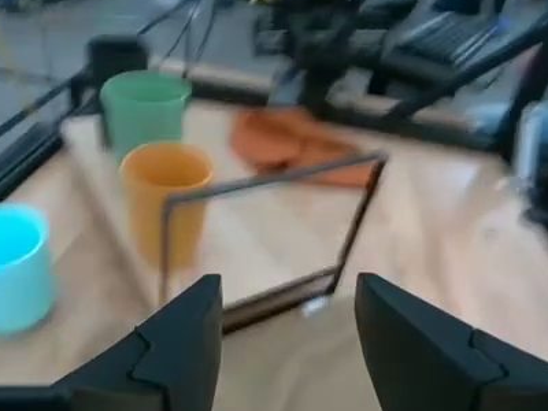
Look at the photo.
Depth of point (533, 184) minus depth of point (234, 344)?

From the viewpoint, point (533, 184) is farther than point (234, 344) by approximately 13.8 in.

Find the depth of point (270, 295).

The picture puts point (270, 295) at a depth of 17.0 in.

Distance from point (4, 356) to point (500, 189)?

The 3D distance between point (500, 189) and point (4, 356) comes to 29.7 in.

I'd like the distance from the camera to point (4, 356).

In this image, the depth of point (4, 356) is roughly 14.4 in.

How far is point (362, 126) away from point (213, 314)?

distance from point (362, 126) to point (213, 314) is roughly 33.2 in

From this vantage point, how far off is point (500, 189)?

The estimated depth of point (500, 189) from the camera is 30.3 in.

How far does the camera sit from point (362, 126)?

The distance from the camera to point (362, 126) comes out to 35.1 in.

